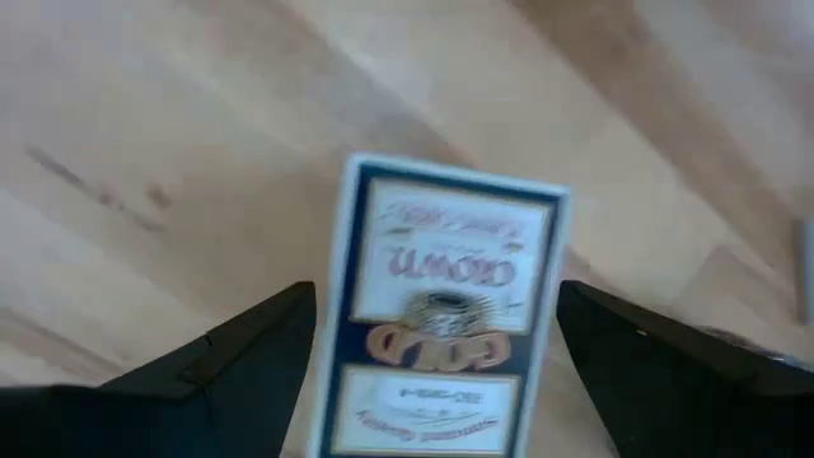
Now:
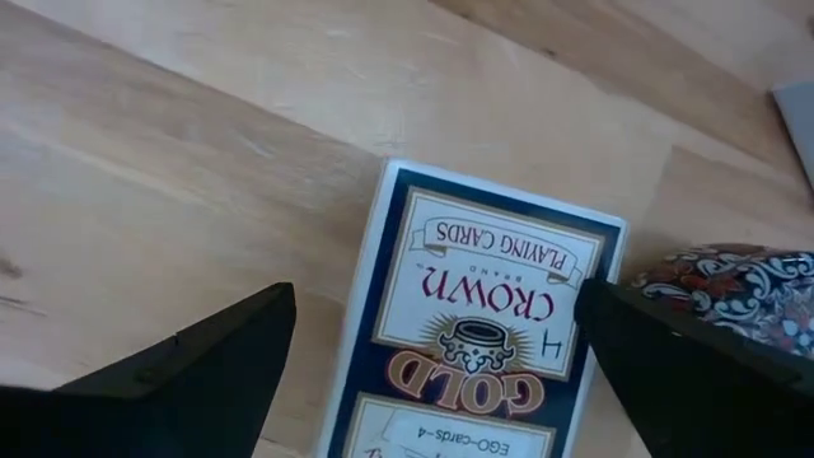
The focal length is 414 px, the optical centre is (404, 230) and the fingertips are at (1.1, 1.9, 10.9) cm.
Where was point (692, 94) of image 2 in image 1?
[744, 206]
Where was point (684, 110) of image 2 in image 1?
[735, 217]
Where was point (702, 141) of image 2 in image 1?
[740, 247]
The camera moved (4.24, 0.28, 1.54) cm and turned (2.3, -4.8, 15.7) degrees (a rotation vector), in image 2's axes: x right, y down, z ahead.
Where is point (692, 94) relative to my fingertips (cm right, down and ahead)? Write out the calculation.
Same point in image 1: (744, 206)
Lens distortion: small
Without the rotation = (744, 206) rotated by (-2.3, 4.8, -15.7) degrees = (785, 119)
Disparity in x = 785 - 692 = 93 px
Pixels from centre = 785 - 404 = 381 px
Depth = (focal length * move right - pixels from centre * move ahead) / disparity = (414 * 4.24 - 381 * 1.54) / 93 = (1755.36 - 586.74) / 93 = 1168.62 / 93 = 12.6 cm
Right of the camera = (x - centre x) * depth / focal length = (692 - 404) * 12.6 / 414 = 8.8 cm
Down from the camera = (y - centre y) * depth / focal length = (94 - 230) * 12.6 / 414 = -4.1 cm
From the fingertips = (right, down, depth) - fingertips = (8.8, -4.1, 12.6) - (1.1, 1.9, 10.9) = (7.7, -6.0, 1.7) cm
Is that point where the fingertips would close? no
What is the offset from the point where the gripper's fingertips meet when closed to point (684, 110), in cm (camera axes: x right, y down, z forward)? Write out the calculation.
Same point in image 1: (735, 217)
Lens distortion: small
Without the rotation = (735, 217) rotated by (-2.3, 4.8, -15.7) degrees = (779, 133)
Disparity in x = 779 - 684 = 95 px
Pixels from centre = 779 - 404 = 375 px
Depth = (focal length * move right - pixels from centre * move ahead) / disparity = (414 * 4.24 - 375 * 1.54) / 95 = (1755.36 - 577.5) / 95 = 1177.86 / 95 = 12.4 cm
Right of the camera ≈ 8.5 cm
Down from the camera ≈ -3.7 cm
From the fingertips = (right, down, depth) - fingertips = (8.5, -3.7, 12.4) - (1.1, 1.9, 10.9) = (7.4, -5.6, 1.5) cm
Is that point where the fingertips would close? no
